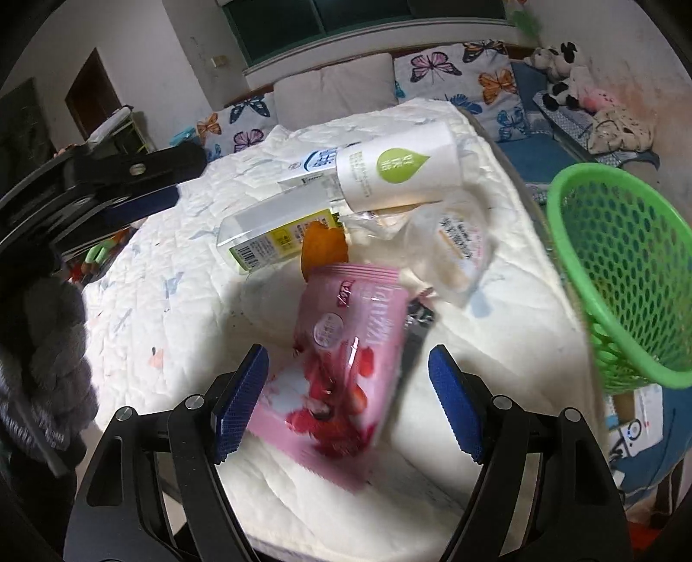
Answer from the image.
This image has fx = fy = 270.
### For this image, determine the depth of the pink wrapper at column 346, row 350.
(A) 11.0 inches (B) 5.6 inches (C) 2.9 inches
(B) 5.6 inches

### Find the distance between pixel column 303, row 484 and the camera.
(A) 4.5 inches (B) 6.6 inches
(A) 4.5 inches

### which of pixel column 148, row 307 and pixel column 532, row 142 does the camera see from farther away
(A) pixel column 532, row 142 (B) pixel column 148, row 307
(A) pixel column 532, row 142

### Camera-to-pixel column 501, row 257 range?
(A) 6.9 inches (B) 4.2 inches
(A) 6.9 inches

